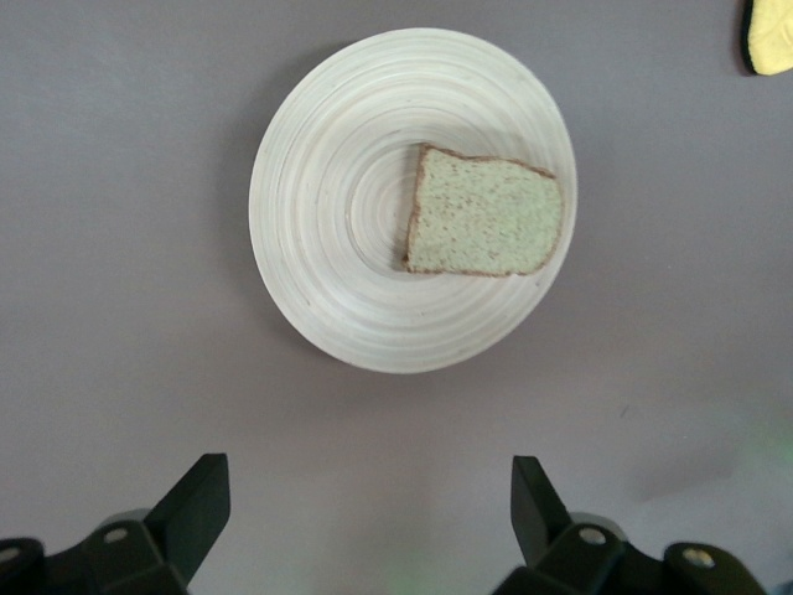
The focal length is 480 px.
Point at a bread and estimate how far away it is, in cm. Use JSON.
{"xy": [486, 217], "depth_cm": 44.9}
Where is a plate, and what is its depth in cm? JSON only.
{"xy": [335, 167], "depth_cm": 41.7}
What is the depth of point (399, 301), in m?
0.477
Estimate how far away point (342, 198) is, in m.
0.431
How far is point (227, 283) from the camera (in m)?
0.438
